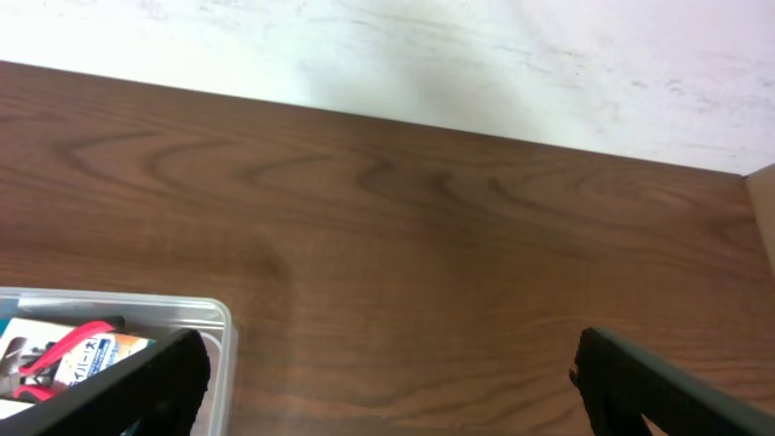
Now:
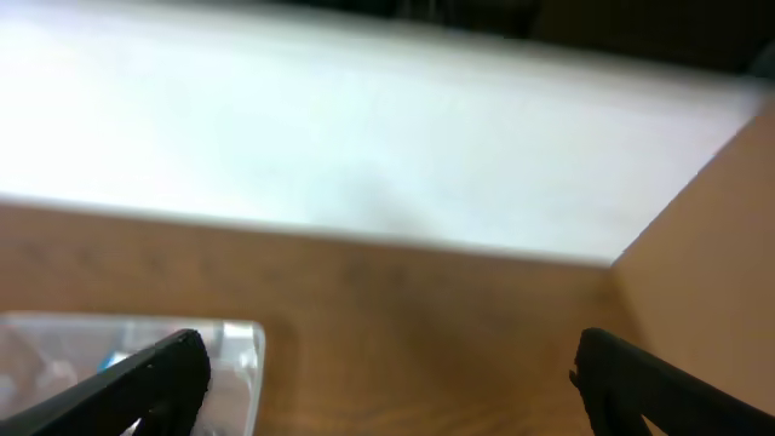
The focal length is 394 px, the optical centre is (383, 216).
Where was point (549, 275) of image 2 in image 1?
[656, 185]
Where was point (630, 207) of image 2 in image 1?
out of view
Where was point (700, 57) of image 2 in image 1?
out of view
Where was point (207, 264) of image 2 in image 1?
[148, 157]
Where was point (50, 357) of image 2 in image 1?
out of view
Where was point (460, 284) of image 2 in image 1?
[529, 196]
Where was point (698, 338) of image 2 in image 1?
out of view
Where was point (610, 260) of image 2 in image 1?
[751, 166]
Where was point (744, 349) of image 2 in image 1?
out of view
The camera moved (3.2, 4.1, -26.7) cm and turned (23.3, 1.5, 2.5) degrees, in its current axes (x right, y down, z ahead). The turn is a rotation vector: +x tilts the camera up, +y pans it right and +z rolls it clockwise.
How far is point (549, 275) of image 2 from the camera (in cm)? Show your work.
In image 1: (656, 185)
Lens distortion: small
Corrected for the turn = (656, 185) rotated by (-23.3, -1.5, -2.5) degrees = (655, 337)
Disparity in x = 655 − 549 = 106 px
Pixels from centre = 655 − 383 = 272 px
Depth = (focal length × move right − pixels from centre × move ahead) / disparity = (394 × 3.2 − 272 × (-26.7)) / 106 = (1260.8 − (-7262.4)) / 106 = 8523.2 / 106 = 80.4 cm
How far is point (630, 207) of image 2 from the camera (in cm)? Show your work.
In image 1: out of view, so can't triangulate
Estimated depth ≈ 71.2 cm
